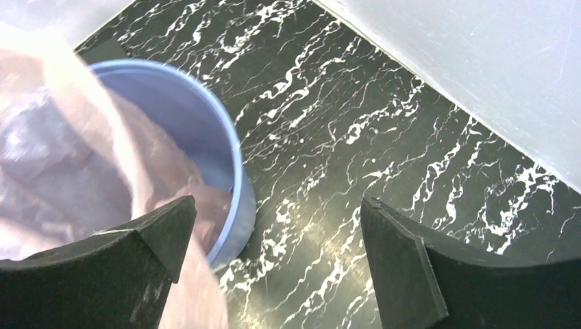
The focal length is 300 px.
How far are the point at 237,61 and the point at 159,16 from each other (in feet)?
0.703

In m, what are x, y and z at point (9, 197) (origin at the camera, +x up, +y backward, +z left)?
(-0.028, -0.283, 0.271)

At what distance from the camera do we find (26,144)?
0.286 metres

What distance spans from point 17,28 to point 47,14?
60 mm

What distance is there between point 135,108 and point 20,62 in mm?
103

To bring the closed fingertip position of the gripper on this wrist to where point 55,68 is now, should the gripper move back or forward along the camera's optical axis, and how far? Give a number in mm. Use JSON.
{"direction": "forward", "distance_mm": 119}

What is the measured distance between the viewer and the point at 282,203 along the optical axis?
53.0 centimetres

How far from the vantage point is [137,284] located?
93 millimetres

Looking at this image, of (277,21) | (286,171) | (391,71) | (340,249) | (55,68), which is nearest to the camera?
(55,68)

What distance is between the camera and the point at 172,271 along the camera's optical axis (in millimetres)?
120

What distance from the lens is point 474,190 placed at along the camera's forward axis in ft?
1.722

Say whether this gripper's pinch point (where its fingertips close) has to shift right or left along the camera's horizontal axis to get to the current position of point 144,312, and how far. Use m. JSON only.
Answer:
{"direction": "left", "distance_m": 0.041}

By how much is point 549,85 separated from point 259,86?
47.6 cm

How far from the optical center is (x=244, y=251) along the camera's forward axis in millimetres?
510

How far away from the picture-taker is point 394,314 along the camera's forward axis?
0.103 meters

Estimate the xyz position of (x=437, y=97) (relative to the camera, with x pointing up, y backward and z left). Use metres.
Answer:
(0.136, -0.575, -0.285)

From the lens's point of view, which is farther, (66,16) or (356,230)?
(66,16)

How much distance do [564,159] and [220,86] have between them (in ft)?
2.071

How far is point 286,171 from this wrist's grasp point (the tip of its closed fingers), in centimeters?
39.6

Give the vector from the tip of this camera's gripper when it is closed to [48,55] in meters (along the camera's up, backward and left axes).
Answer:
(0.118, -0.114, 0.209)

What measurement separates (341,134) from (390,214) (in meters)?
0.460

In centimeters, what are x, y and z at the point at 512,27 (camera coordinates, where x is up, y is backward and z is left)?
(20.1, -42.1, -31.8)

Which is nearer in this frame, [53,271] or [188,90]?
[53,271]

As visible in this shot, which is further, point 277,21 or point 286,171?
point 277,21

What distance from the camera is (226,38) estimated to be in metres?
0.626

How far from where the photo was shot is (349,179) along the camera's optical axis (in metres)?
0.537

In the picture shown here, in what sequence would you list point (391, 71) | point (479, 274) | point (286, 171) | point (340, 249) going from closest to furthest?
1. point (479, 274)
2. point (340, 249)
3. point (286, 171)
4. point (391, 71)
